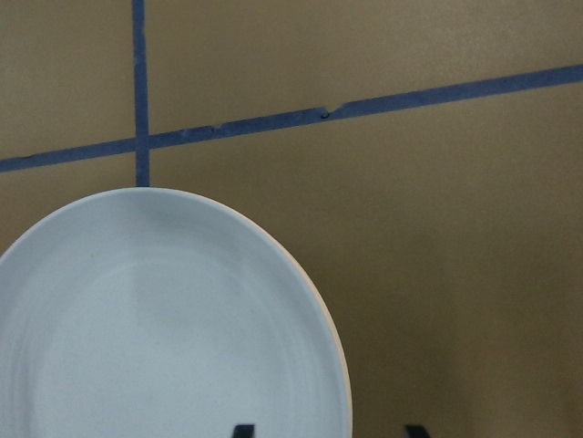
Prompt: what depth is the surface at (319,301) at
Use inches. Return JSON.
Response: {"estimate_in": 8.1}

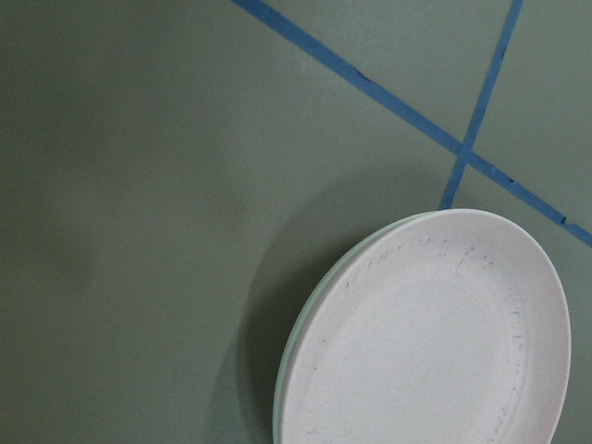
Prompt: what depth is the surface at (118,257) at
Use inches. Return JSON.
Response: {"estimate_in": 8.6}

